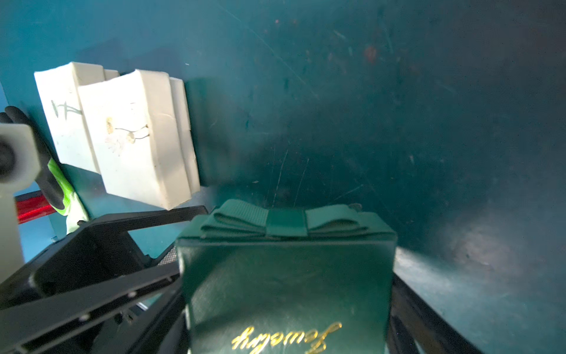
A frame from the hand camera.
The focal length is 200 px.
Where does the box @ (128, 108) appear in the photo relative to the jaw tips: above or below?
above
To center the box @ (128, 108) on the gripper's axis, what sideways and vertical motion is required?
left 104 millimeters and up 64 millimeters
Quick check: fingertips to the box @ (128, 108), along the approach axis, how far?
72 millimeters
